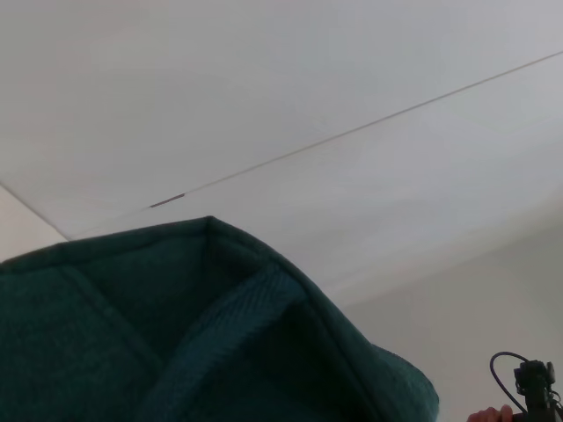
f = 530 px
Prompt: the camera and the spot at pixel (62, 218) less than 33cm apart?
(A) No
(B) Yes
Response: A

Prompt: How far away does the spot at pixel (516, 338) sit from the point where this was shot?
(A) 80.1cm
(B) 37.6cm
(C) 170.6cm
Response: C

Prompt: In this photo, does the spot at pixel (437, 293) lie less than 100cm from the point the shot was taken from?
(A) No
(B) Yes
Response: A

Prompt: Quick one: depth of the spot at pixel (523, 21)?
(A) 58.5cm
(B) 35.1cm
(C) 97.7cm
Response: A

Prompt: Is the spot at pixel (476, 245) nearer to the point the photo was taken from than the spot at pixel (31, 149)?
(A) No
(B) Yes
Response: A

